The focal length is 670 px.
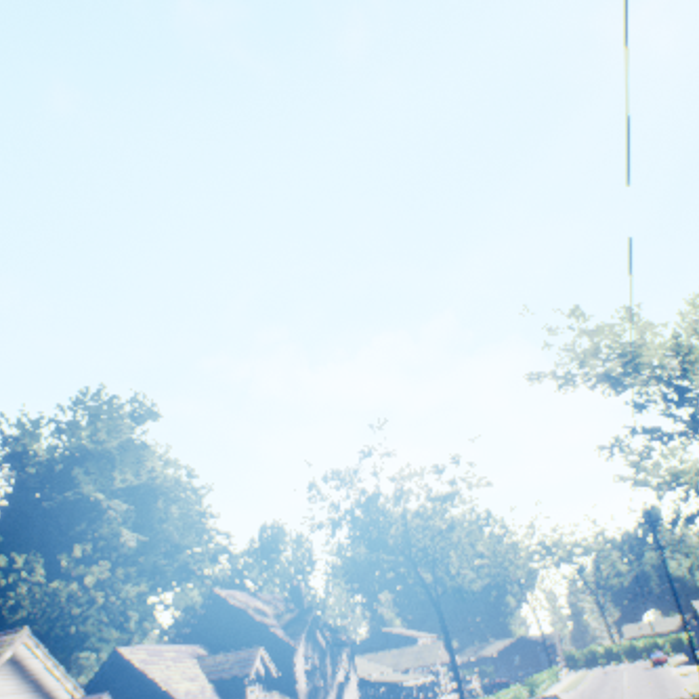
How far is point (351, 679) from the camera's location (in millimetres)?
47639

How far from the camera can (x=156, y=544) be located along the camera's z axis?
7486cm

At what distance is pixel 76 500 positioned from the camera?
60799 millimetres

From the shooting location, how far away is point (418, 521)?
183 ft

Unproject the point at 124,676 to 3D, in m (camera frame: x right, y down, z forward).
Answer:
(-11.68, 17.10, 33.42)

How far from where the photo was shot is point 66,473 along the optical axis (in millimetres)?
65246

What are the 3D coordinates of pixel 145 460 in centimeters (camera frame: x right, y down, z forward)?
(-2383, 1332, 7732)

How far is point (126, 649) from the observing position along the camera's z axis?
3411cm

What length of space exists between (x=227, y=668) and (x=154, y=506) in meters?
38.9

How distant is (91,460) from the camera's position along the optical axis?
65434 millimetres

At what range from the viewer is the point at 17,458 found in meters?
72.3

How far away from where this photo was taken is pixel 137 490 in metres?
74.3

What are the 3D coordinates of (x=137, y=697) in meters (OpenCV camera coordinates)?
(-10.83, 17.86, 32.73)
